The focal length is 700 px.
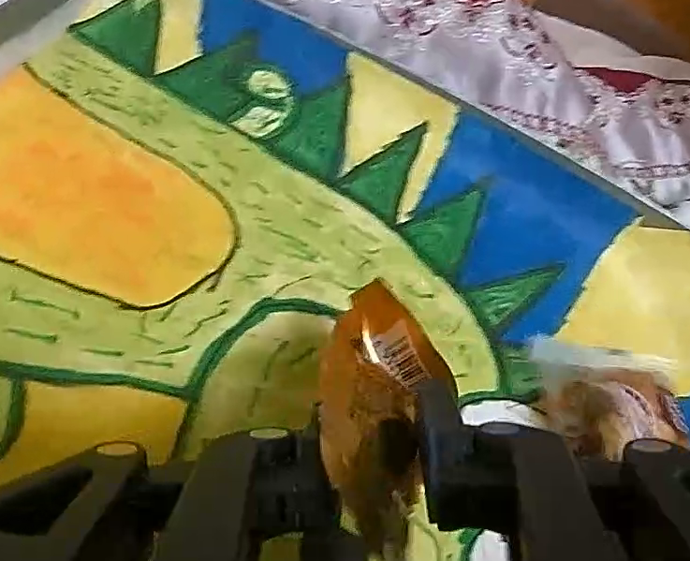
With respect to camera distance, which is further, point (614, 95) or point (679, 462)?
point (614, 95)

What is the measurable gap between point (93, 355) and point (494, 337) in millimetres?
144

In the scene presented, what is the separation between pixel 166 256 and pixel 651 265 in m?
0.21

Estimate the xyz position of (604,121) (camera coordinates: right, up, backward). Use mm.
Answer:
(151, 92, -378)

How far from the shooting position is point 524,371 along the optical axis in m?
0.25

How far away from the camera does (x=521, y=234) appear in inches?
11.55

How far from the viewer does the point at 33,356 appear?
179 mm

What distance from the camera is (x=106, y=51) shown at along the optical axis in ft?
0.88

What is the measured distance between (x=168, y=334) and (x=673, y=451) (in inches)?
5.95

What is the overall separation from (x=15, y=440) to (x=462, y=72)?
0.859 feet

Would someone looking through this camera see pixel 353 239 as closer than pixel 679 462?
No

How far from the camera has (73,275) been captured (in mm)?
202

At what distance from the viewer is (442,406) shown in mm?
117

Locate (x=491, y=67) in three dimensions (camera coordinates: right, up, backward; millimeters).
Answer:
(73, 106, -330)

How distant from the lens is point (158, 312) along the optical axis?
207mm

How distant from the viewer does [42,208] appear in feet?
0.70

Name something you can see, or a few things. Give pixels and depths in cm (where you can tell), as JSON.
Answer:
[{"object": "crinkled golden-orange foil snack packet", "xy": [374, 398], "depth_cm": 13.8}, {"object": "blurred yellowish clear-wrapped snack pack", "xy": [603, 398]}]
